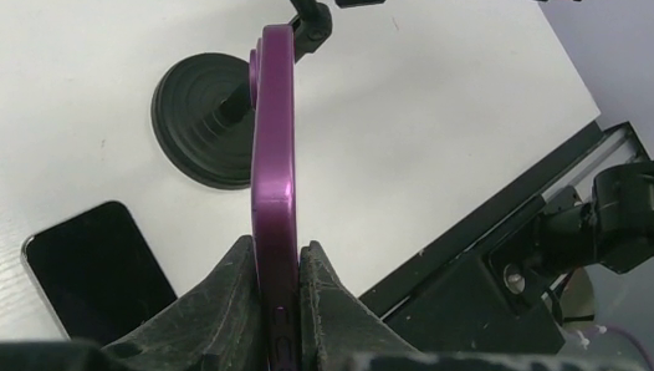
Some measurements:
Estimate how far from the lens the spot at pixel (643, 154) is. I'd estimate 79.7 centimeters.
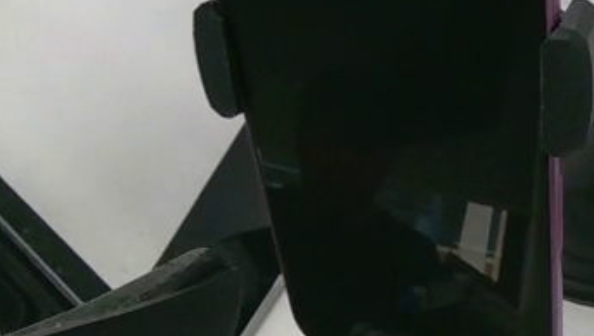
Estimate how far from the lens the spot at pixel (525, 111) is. I'd estimate 13.6 centimeters.
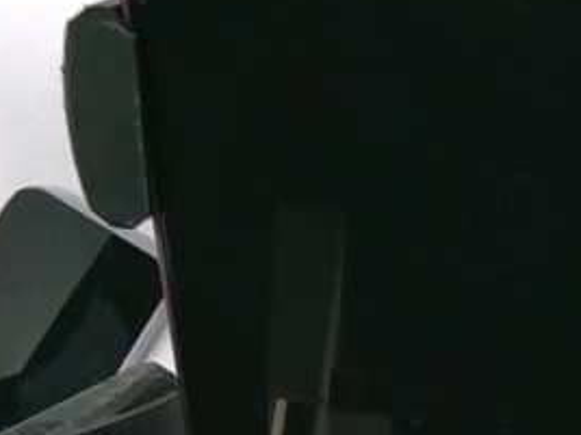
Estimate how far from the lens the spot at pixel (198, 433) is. I'd estimate 12.5 centimeters.
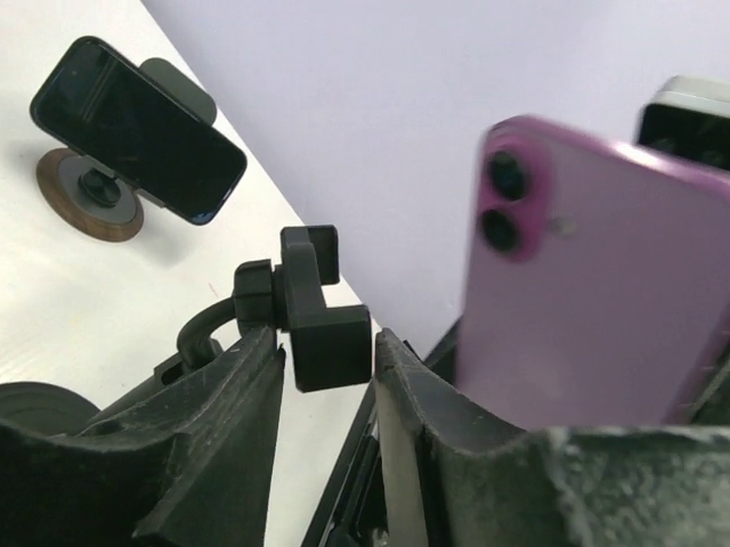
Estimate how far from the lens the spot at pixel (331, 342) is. I'd estimate 13.5 centimeters.
